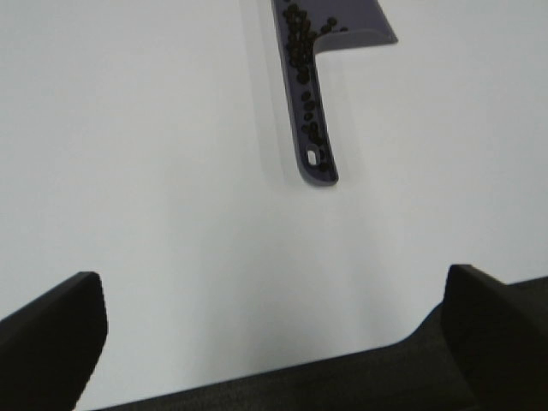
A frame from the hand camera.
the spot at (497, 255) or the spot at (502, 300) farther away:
the spot at (497, 255)
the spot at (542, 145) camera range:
0.374 m
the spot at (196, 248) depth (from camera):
0.332 m
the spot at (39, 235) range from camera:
0.333 m
